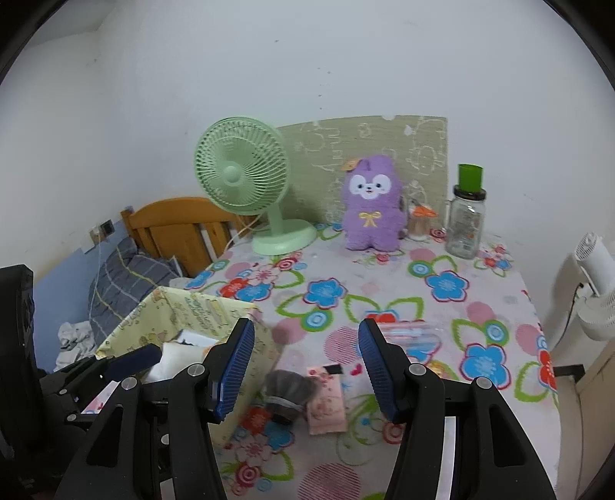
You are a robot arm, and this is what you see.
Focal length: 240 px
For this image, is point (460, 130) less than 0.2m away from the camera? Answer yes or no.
No.
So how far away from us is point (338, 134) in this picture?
51.6cm.
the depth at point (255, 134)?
37.7cm.
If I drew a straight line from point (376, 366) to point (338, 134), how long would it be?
56.0cm.
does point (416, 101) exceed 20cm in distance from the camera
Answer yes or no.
Yes.
